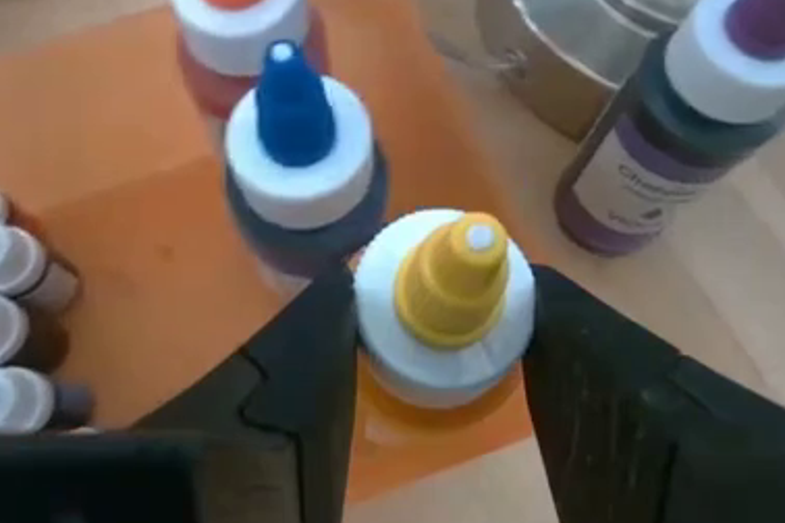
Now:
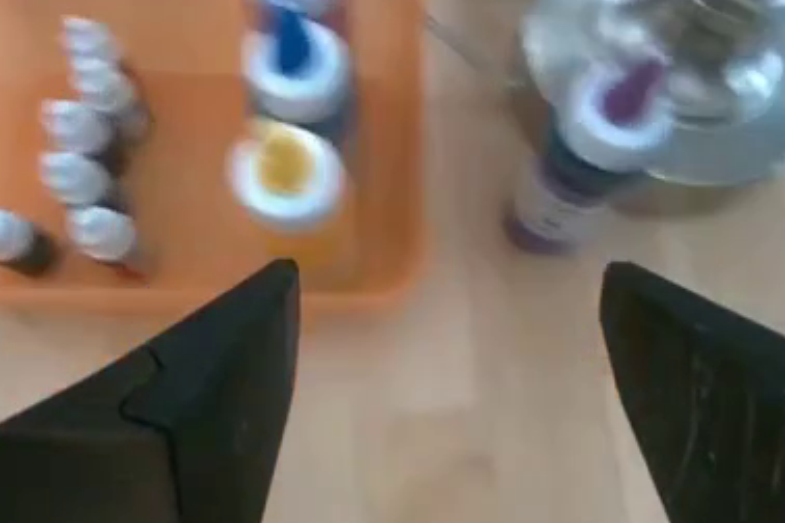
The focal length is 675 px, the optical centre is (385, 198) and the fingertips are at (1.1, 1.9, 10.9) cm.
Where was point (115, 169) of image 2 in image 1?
[48, 363]
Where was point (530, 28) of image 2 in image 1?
out of view
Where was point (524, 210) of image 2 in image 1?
[605, 210]
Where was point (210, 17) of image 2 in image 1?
[108, 112]
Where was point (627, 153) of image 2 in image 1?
out of view
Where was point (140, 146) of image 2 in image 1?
[72, 313]
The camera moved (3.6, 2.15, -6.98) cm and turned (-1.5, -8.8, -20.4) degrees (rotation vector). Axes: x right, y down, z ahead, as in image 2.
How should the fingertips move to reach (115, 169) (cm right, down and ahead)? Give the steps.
In image 1: (48, 363)
Lens distortion: small
With the camera's turn undone = (48, 363) rotated by (1.5, 8.8, 20.4) degrees = (138, 233)
Disparity in y = 233 - 169 = 64 px
Pixels from centre = 233 - 198 = 35 px
Depth = (focal length * move down - pixels from centre * move ahead) / disparity = (675 * 2.15 - 35 * (-6.98)) / 64 = (1451.25 - (-244.3)) / 64 = 1695.55 / 64 = 26.5 cm
Right of the camera = (x - centre x) * depth / focal length = (115 - 385) * 26.5 / 675 = -10.6 cm
Down from the camera = (y - centre y) * depth / focal length = (169 - 198) * 26.5 / 675 = -1.1 cm
From the fingertips = (right, down, depth) - fingertips = (-10.6, -1.1, 26.5) - (1.1, 1.9, 10.9) = (-11.7, -3.0, 15.6) cm
Between the fingers? no
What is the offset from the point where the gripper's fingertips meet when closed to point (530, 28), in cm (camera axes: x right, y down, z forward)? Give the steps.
In image 1: out of view, so can't triangulate
Depth ~ 27.8 cm
Right of the camera = (x - centre x) * depth / focal length = (530 - 385) * 27.8 / 675 = 6.0 cm
Down from the camera = (y - centre y) * depth / focal length = (28 - 198) * 27.8 / 675 = -7.0 cm
From the fingertips = (right, down, depth) - fingertips = (6.0, -7.0, 27.8) - (1.1, 1.9, 10.9) = (4.9, -8.9, 16.9) cm
Between the fingers? no
